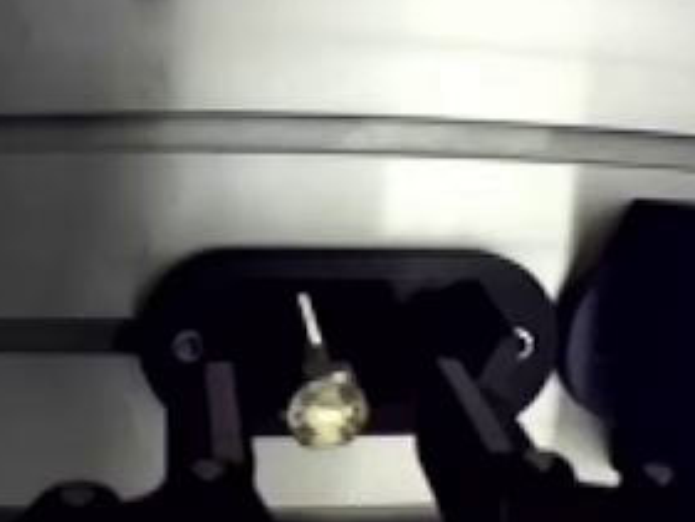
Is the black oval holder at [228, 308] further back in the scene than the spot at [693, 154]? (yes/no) No
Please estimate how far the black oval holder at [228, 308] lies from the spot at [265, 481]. 5.0 cm
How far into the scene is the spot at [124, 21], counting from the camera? 21.7 cm
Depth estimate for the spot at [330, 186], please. 23.2 cm
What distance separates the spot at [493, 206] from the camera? 24.0 cm
